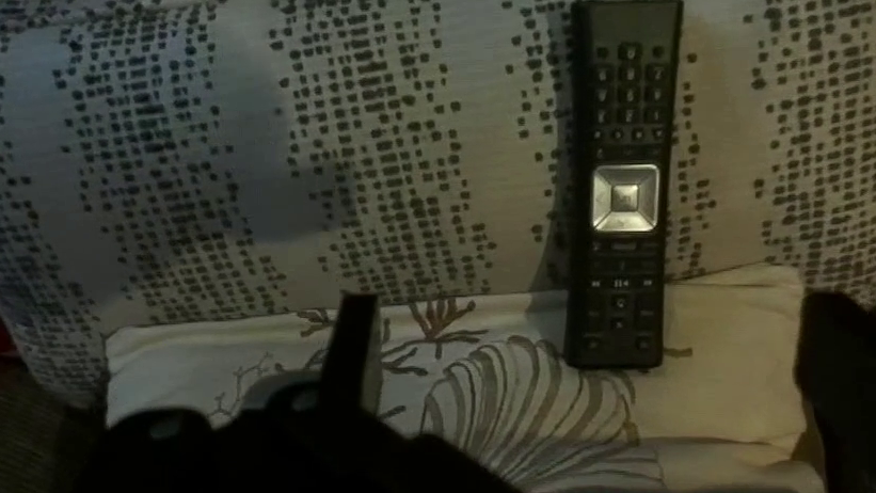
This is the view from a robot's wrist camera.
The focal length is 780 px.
Prompt: The remote control is where the speckled cushion at (399, 127) has to end up. Which way does it move, left or right?
Response: Right

Prompt: With fingers that open to 2.8 centimeters, is the remote control narrow enough for the gripper to close around it? Answer yes or no.
Response: No

